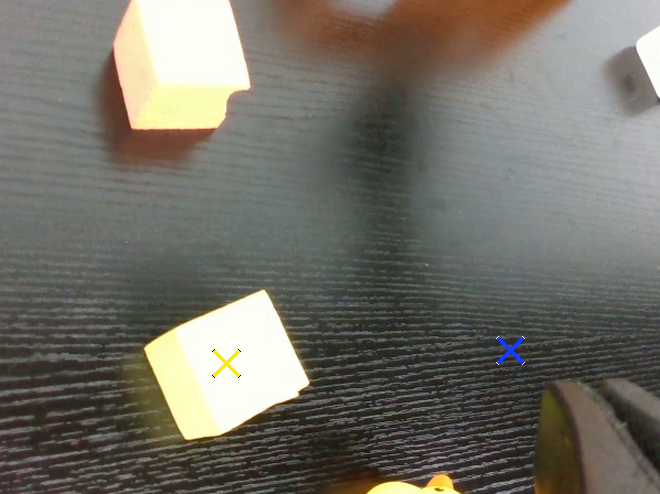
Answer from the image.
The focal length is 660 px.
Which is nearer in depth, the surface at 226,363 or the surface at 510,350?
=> the surface at 226,363
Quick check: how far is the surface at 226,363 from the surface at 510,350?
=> 0.167 meters
